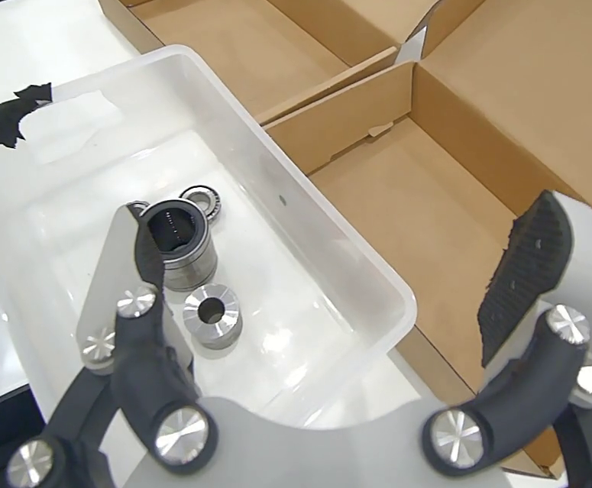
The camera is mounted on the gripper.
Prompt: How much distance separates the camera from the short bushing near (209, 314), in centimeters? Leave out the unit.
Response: 28.1

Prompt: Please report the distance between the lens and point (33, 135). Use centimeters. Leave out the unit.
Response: 29.7

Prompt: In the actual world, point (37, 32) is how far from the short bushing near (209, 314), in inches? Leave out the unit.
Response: 16.8

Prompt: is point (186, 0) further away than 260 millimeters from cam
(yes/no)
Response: yes

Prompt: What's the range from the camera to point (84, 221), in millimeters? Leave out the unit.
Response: 343

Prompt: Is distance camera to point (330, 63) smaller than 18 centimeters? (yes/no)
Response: no

